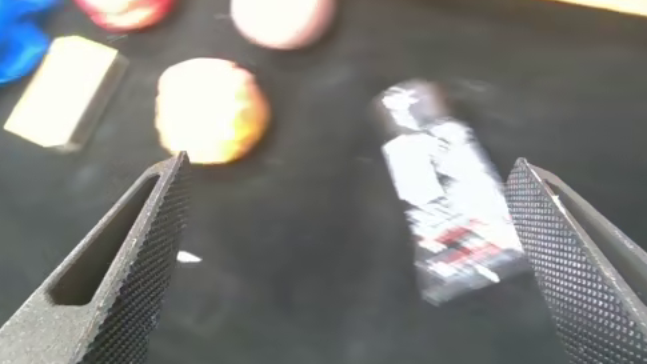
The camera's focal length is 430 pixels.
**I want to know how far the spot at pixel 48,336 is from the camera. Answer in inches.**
The camera is 2.7 in from the spot at pixel 48,336.

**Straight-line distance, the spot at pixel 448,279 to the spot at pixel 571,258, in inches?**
Looks like 7.1 in.

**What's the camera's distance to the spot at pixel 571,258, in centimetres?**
Roughly 9.3 cm.

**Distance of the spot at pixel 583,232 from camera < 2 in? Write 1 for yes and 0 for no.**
0

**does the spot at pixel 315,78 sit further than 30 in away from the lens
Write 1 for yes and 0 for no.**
0

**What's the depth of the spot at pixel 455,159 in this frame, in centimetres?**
26.1 cm or so.

